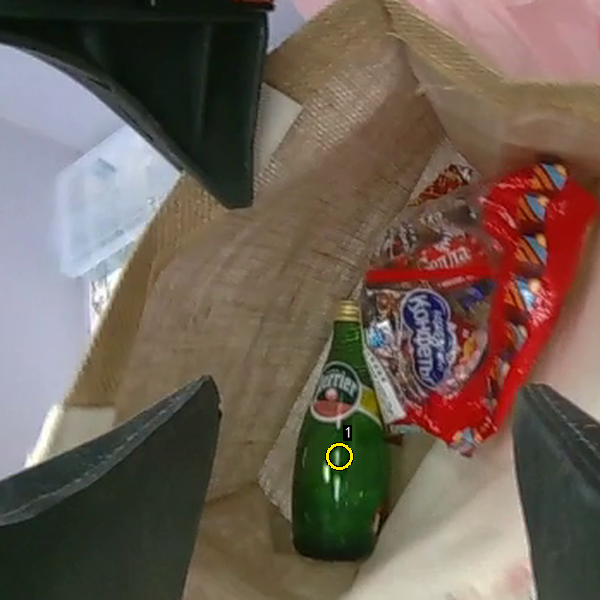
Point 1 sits 34.5 centimeters from the gripper's fingertips.
